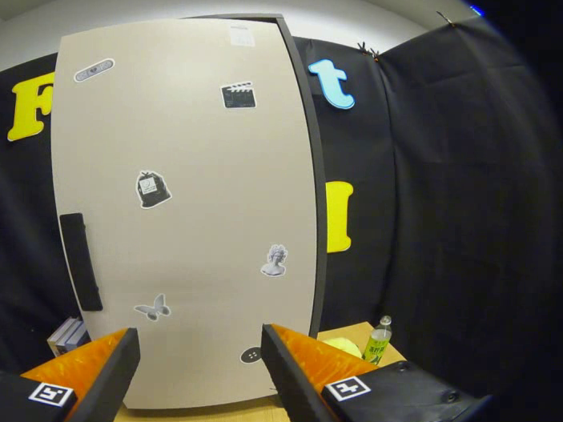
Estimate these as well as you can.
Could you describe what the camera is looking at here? A large beige panel with a dark handle and several grey stickers fills much of the view, with black fabric hanging around it. Colourful letter shapes hang on the fabric, and a bottle stands on a wooden surface at the lower right. Two orange and black gripper fingers reach in from the bottom.
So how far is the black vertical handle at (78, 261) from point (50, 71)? 35.4 inches
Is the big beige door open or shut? It looks shut.
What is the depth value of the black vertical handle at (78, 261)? 9.8 inches
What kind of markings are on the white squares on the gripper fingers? Black-and-white blocky marker patterns
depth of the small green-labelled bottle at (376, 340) 22.7 inches
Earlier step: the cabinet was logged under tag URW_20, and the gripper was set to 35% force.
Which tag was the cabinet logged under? The cabinet was logged under tag URW_20.
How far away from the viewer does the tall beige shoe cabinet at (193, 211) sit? 12.0 inches
